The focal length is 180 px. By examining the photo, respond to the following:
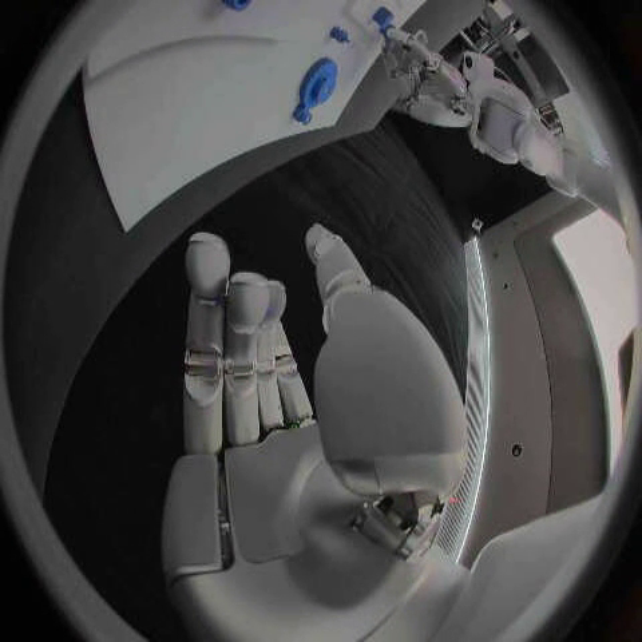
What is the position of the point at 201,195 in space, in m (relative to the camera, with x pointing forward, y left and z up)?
(0.174, 0.140, 0.121)

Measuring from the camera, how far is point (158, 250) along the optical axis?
0.160m

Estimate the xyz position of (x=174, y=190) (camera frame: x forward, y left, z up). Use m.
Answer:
(0.123, 0.135, 0.099)

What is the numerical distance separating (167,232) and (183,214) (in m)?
0.025

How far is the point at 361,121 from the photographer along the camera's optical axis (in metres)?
0.415

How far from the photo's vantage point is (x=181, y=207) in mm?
155

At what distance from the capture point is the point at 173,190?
122mm

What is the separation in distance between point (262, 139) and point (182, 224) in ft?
0.435

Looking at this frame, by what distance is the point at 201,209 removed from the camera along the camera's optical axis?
190 millimetres

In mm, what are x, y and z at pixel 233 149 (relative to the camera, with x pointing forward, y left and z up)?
(154, 92, 153)

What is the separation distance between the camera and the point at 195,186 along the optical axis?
0.155m

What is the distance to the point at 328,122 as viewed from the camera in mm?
272

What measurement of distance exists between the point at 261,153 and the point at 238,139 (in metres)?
0.075

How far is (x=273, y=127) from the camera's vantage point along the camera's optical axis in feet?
0.583

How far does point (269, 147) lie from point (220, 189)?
0.092 meters

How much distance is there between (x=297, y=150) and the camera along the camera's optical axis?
0.296 meters
